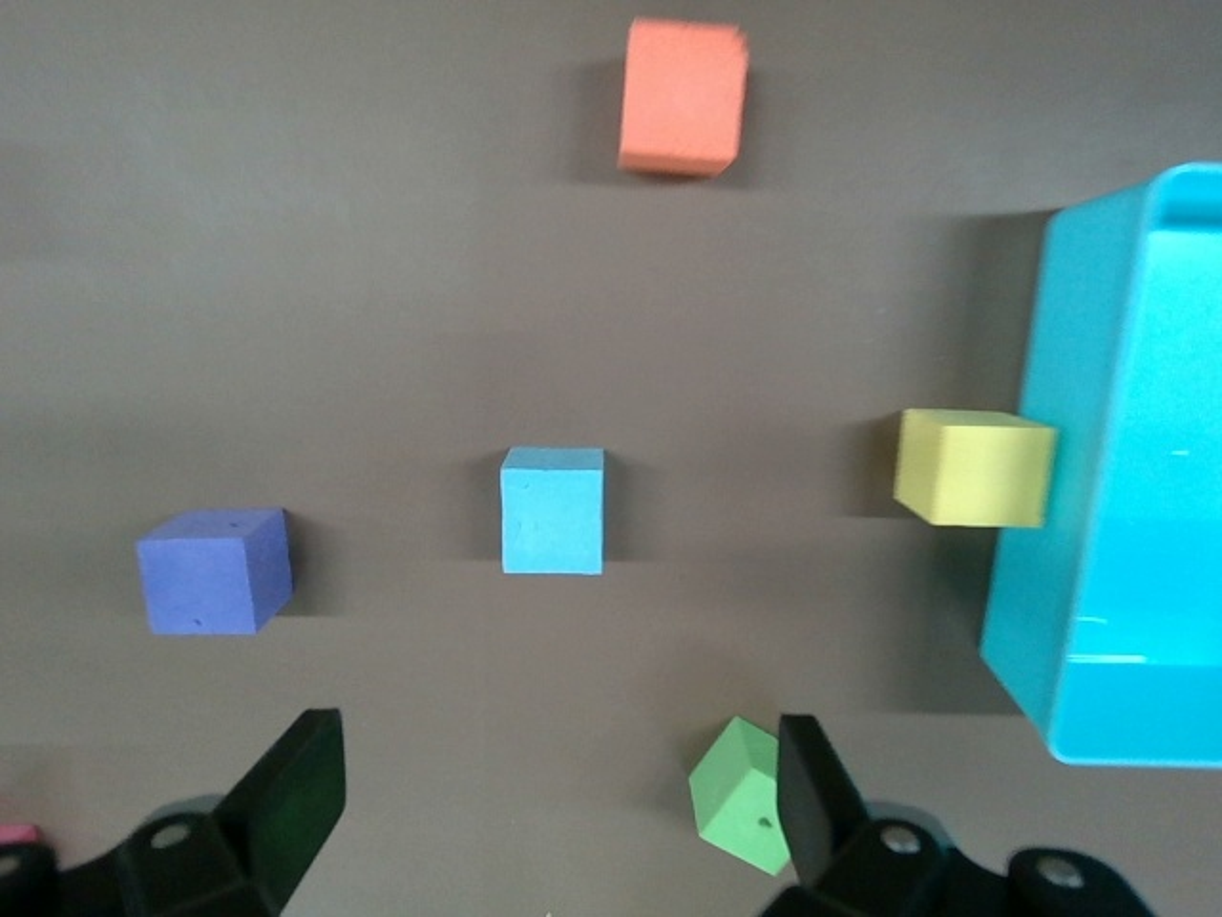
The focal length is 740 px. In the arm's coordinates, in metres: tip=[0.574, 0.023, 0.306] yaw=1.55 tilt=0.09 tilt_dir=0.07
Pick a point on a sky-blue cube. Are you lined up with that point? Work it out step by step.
Sky-blue cube: at (548, 486)
Going straight down, the gripper lands at: (587, 471)
Error right in the picture ≈ -0.022 m
Error up in the picture ≈ -0.008 m
Picture right, in the arm's axes = (cos(yaw), sin(yaw)) = (cos(1.55), sin(1.55)) = (0.021, 1.000)
Picture up, in the arm's axes = (-sin(yaw), cos(yaw)) = (-1.000, 0.021)
Move = error right × picture right + error up × picture up = -0.022 × (0.021, 1.000) + (-0.008) × (-1.000, 0.021) = (0.008, -0.022) m
Goal = tip + move = (0.574, 0.023) + (0.008, -0.022) = (0.582, 0.001) m
Distance to move = √(0.008² + (-0.022)²) = 0.023 m
Lined up (within 0.02 m)? 0.023 ≥ 0.02, so no
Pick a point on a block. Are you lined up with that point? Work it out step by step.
Block: at (684, 67)
Going straight down, the gripper lands at: (587, 471)
Error right in the picture ≈ 0.054 m
Error up in the picture ≈ 0.209 m
Picture right, in the arm's axes = (cos(yaw), sin(yaw)) = (cos(1.55), sin(1.55)) = (0.021, 1.000)
Picture up, in the arm's axes = (-sin(yaw), cos(yaw)) = (-1.000, 0.021)
Move = error right × picture right + error up × picture up = 0.054 × (0.021, 1.000) + 0.209 × (-1.000, 0.021) = (-0.208, 0.058) m
Goal = tip + move = (0.574, 0.023) + (-0.208, 0.058) = (0.366, 0.081) m
Distance to move = √((-0.208)² + 0.058²) = 0.216 m
Lined up (within 0.02 m)? 0.216 ≥ 0.02, so no
